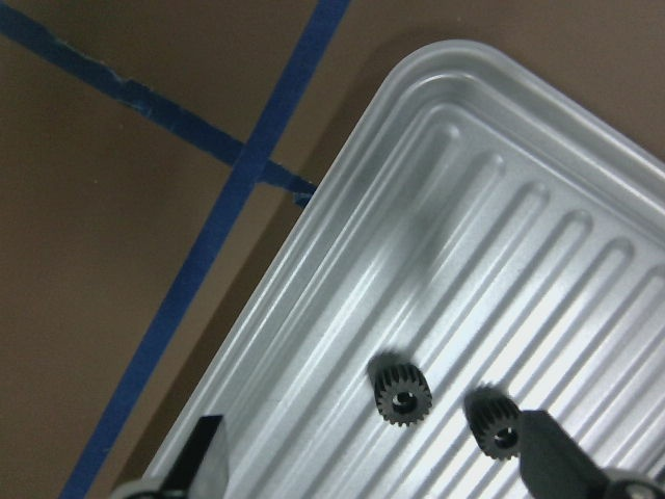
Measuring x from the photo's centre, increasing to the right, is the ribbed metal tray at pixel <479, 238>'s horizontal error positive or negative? positive
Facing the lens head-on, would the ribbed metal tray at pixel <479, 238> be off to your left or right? left
